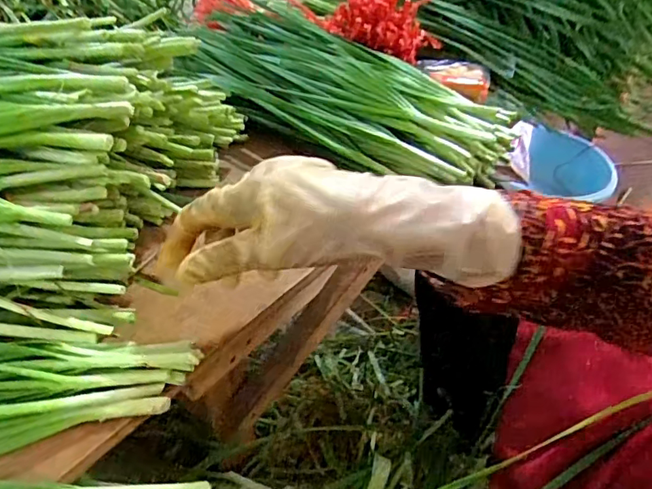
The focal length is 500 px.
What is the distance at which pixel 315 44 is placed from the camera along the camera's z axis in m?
0.54

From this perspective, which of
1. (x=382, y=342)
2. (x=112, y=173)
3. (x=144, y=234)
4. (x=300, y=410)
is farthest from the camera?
(x=382, y=342)

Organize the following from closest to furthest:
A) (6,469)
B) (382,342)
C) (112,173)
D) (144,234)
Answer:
(6,469) → (112,173) → (144,234) → (382,342)

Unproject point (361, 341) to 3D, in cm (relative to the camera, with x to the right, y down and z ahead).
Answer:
(6.0, 16.4, 85.3)

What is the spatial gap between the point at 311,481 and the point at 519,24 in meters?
0.57

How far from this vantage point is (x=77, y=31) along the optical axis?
34.2 cm

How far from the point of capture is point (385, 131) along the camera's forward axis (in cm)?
44.9

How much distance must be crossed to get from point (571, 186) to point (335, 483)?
1.09 metres

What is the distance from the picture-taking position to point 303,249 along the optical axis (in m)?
0.27

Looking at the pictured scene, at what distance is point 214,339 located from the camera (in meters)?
0.34

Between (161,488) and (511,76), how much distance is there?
0.55m

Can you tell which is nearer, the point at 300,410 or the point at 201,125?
the point at 201,125

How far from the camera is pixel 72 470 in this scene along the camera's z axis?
277 millimetres

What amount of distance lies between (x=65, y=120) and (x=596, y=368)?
1.443 feet

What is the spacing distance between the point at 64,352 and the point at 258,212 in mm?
145

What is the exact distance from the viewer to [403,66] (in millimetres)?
529

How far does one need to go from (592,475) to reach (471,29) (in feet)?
1.64

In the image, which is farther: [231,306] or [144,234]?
[144,234]

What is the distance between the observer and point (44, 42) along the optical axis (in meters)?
0.35

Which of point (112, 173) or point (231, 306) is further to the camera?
point (231, 306)

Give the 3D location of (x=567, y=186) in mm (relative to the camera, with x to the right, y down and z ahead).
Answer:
(619, -149, 1307)

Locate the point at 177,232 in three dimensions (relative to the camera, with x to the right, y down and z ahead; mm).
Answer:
(-90, -7, 303)

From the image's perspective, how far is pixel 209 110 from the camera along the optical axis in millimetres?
431
